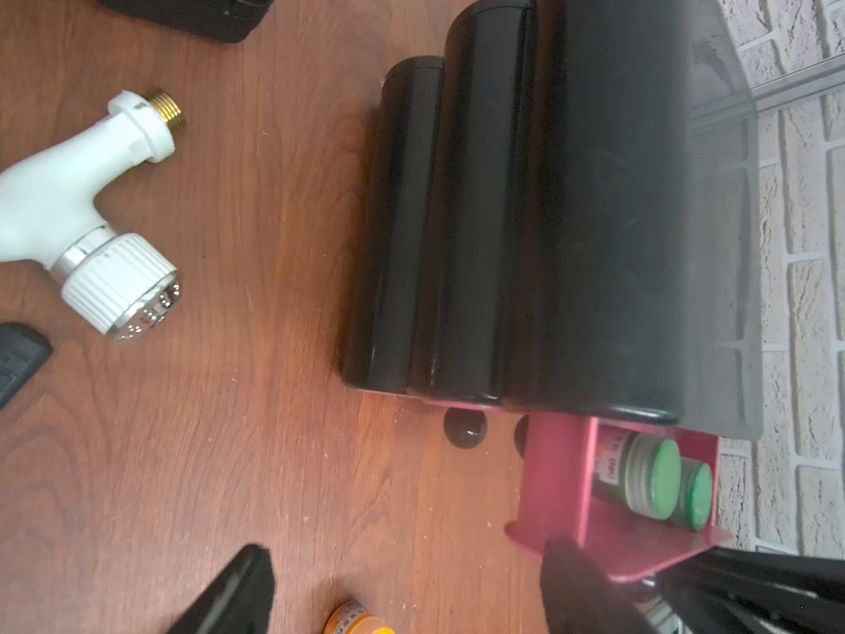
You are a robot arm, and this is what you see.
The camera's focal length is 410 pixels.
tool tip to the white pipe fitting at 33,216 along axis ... 0.089 m
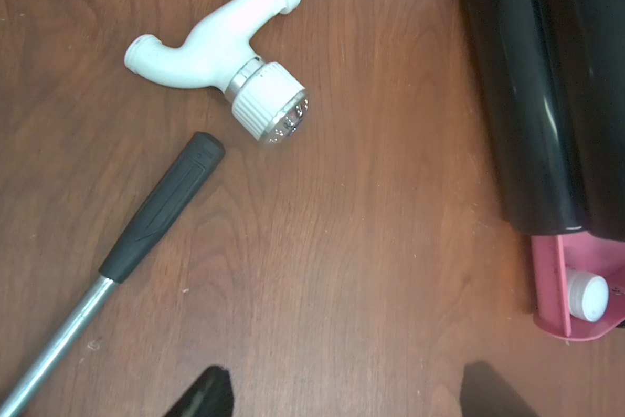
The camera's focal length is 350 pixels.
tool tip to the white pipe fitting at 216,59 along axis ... 0.125 m
